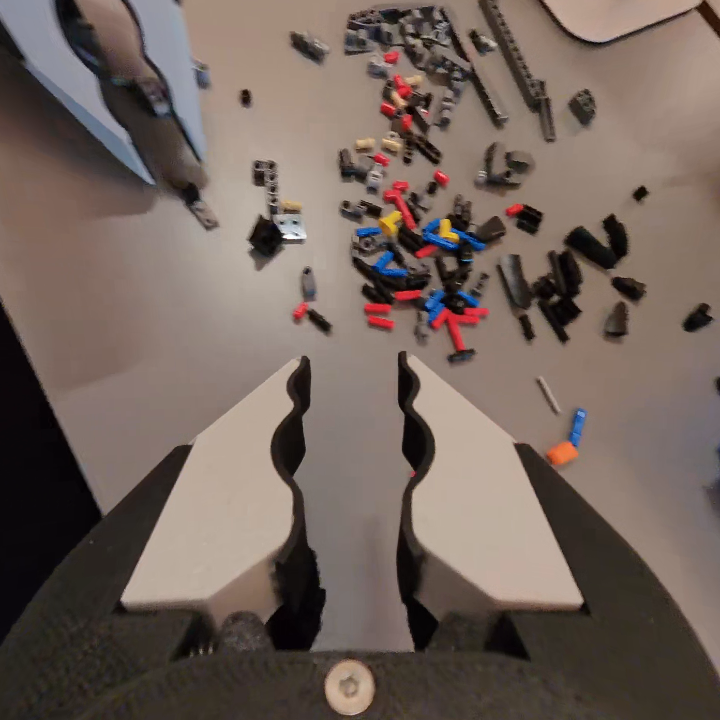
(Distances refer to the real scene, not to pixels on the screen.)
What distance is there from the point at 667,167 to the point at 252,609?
410mm

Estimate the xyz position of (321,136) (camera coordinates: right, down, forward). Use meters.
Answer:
(-0.025, -0.140, 0.283)

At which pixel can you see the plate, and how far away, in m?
[203, 212], 0.246 m

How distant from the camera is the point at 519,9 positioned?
0.358m

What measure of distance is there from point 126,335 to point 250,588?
193mm

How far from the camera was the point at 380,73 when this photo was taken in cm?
30.9

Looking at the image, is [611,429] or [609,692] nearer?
[609,692]

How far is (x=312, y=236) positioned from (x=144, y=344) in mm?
114

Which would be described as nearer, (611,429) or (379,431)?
(379,431)

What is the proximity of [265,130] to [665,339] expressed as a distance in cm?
29.2

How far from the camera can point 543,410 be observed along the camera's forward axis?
0.816ft

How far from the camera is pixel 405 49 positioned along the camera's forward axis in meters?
0.320

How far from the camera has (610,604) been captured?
0.060m

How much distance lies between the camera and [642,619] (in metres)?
0.057

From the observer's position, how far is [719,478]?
25.5 centimetres

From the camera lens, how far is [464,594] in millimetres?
63

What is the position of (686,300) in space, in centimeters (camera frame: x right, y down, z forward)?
(22.5, -3.8, 29.6)
